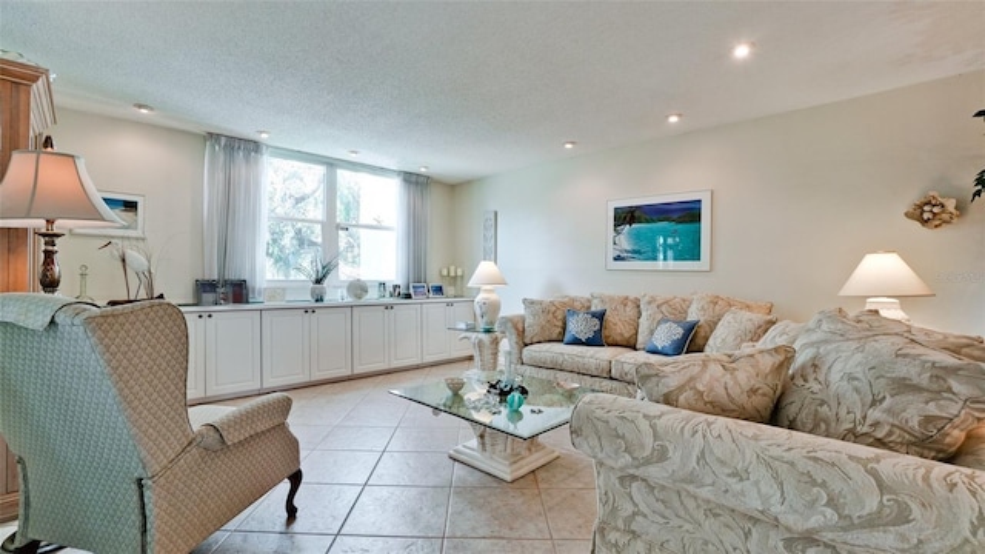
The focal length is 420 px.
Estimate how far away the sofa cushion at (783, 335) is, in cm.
181.0
